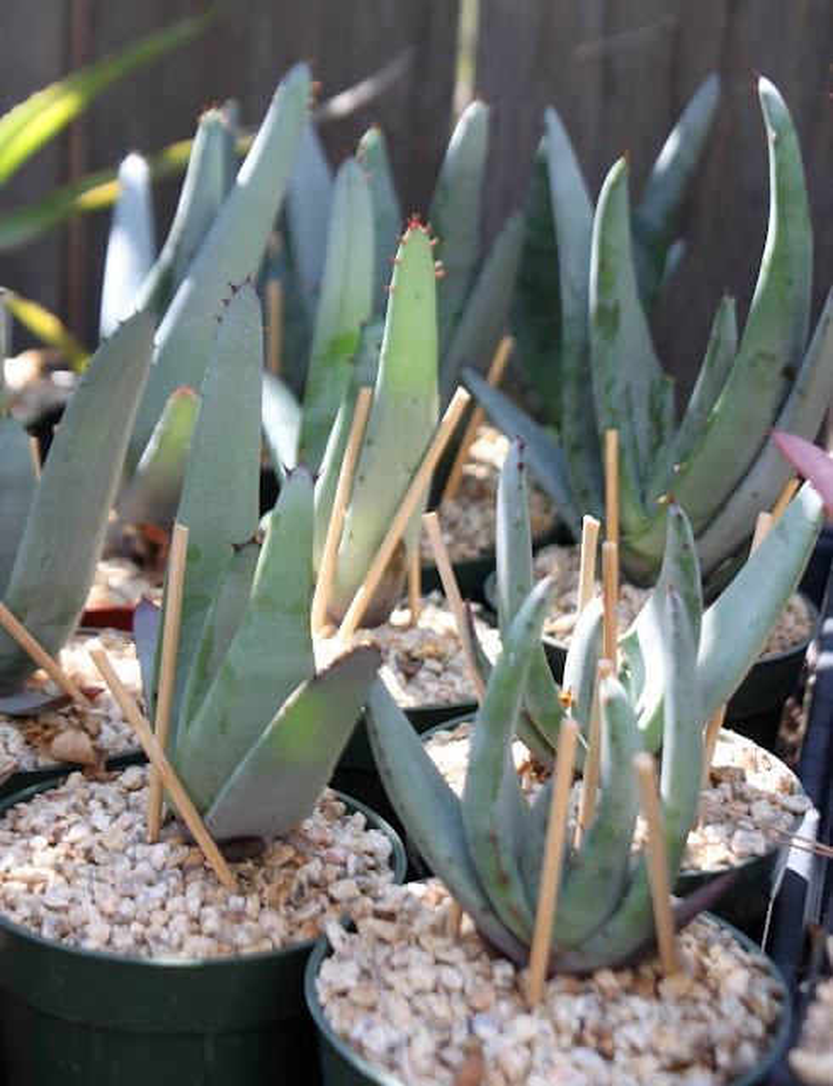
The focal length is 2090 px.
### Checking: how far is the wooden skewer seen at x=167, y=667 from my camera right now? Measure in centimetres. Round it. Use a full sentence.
The range from the camera to the wooden skewer seen at x=167, y=667 is 61 centimetres.

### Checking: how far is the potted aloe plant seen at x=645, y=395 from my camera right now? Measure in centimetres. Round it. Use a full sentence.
The range from the camera to the potted aloe plant seen at x=645, y=395 is 82 centimetres.

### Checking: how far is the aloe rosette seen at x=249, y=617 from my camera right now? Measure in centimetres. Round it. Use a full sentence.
The range from the camera to the aloe rosette seen at x=249, y=617 is 59 centimetres.

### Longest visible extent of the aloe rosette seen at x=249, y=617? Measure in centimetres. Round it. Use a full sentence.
The physical length of the aloe rosette seen at x=249, y=617 comes to roughly 16 centimetres.

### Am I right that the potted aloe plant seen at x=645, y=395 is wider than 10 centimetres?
yes

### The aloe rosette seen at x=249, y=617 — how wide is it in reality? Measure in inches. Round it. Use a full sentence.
For the aloe rosette seen at x=249, y=617, the width is 3 inches.

